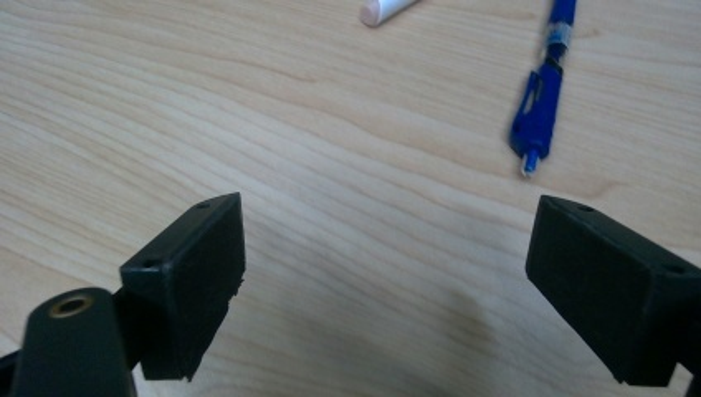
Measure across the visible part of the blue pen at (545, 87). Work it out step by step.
Real size ≈ 1.4 cm
Edges: (526, 83), (560, 90)
Size in the image = sqrt((560 - 526)^2 + (90 - 83)^2) = 35 px
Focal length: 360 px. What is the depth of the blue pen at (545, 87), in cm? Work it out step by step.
Depth = focal length * real size / size in the image = 360 * 1.4 / 35 = 14.4 cm
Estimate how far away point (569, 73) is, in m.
0.172
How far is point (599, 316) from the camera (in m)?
0.072
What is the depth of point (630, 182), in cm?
14.1
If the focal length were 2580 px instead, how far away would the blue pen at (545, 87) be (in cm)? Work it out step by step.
Depth = focal length * real size / size in the image = 2580 * 1.4 / 35 = 103.2 cm
